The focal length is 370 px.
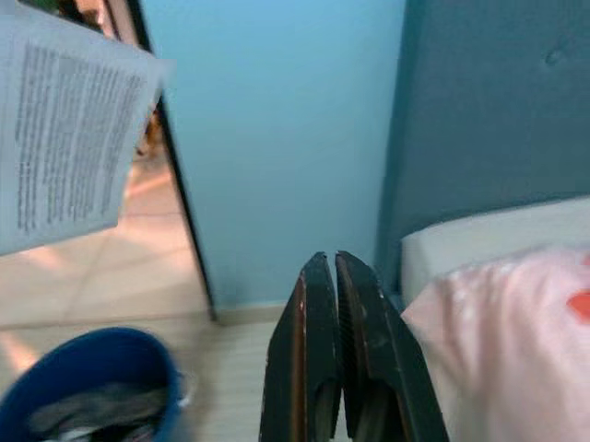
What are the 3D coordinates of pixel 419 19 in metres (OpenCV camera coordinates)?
(0.165, -0.263, 0.498)

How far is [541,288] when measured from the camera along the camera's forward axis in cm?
37.5

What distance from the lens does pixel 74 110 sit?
0.222 m

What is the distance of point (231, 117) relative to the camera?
2.176 feet

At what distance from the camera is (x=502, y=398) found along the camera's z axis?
371 millimetres

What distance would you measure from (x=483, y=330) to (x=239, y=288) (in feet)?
2.143

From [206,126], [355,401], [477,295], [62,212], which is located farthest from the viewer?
[206,126]

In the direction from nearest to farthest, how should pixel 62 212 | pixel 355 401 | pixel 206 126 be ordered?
pixel 355 401 → pixel 62 212 → pixel 206 126

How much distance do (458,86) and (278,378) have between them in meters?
0.591

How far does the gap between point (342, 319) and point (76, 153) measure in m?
0.223

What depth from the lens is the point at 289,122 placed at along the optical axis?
677mm

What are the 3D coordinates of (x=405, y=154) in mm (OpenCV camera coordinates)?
(183, -104, 627)

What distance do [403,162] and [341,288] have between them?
58.7cm

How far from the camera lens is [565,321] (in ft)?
1.114

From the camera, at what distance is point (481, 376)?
408 mm

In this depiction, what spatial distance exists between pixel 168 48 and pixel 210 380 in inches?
29.39

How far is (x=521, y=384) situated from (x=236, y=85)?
1.844 ft

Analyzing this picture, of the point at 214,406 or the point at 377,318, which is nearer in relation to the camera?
the point at 377,318

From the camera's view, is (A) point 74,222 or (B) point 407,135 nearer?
(A) point 74,222

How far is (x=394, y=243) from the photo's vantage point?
0.773 metres

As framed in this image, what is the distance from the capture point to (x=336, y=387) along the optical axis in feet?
0.221

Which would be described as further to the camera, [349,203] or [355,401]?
[349,203]

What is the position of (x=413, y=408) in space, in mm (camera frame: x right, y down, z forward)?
(19, 32, 62)
